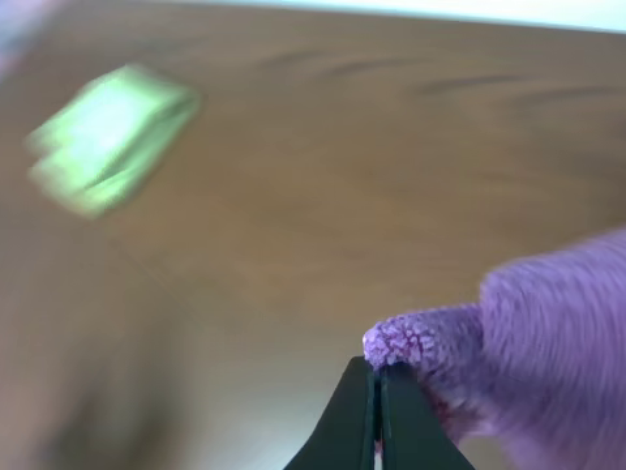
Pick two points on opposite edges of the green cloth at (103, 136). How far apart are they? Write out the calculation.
Physical size ≈ 20.2 cm
Edges: (53, 198), (154, 74)
Size in pixels = √((154 − 53)² + (198 − 74)²) = 160 px
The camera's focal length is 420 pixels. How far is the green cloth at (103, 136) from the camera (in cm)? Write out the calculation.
Depth = focal length × physical size / size in pixels = 420 × 20.2 / 160 = 53.0 cm
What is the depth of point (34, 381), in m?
0.430
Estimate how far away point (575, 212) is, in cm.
34.0
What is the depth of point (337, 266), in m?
0.381
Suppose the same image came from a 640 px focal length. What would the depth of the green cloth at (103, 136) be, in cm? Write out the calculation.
Depth = focal length × physical size / size in pixels = 640 × 20.2 / 160 = 80.8 cm
